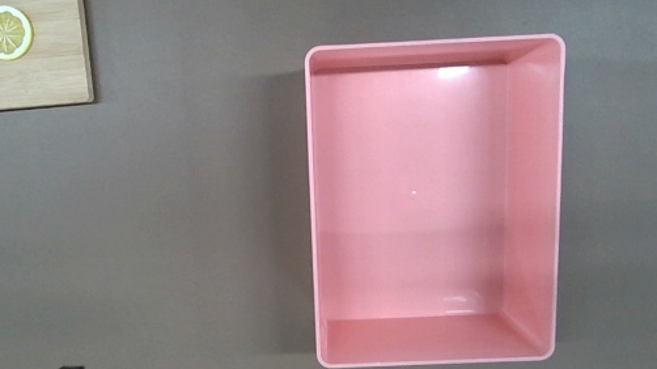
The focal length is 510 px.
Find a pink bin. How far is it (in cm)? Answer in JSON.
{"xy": [435, 135], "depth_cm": 57.9}
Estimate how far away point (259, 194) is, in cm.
59.7
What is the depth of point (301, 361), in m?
0.626
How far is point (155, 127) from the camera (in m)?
0.589
